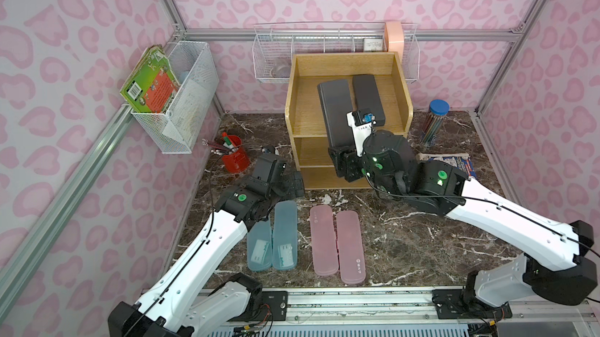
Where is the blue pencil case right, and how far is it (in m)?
(285, 212), 0.914 m
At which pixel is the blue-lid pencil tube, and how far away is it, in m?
(439, 108), 0.964 m
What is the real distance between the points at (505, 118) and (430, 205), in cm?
89.2
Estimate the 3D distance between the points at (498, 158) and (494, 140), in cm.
10.1
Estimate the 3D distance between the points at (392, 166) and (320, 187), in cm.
57.4
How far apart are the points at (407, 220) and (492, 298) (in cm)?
33.4
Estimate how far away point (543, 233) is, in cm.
40.7
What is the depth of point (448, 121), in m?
1.199
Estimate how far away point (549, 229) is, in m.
0.407
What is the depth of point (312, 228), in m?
0.879
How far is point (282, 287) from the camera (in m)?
0.785
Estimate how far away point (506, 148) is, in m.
1.106
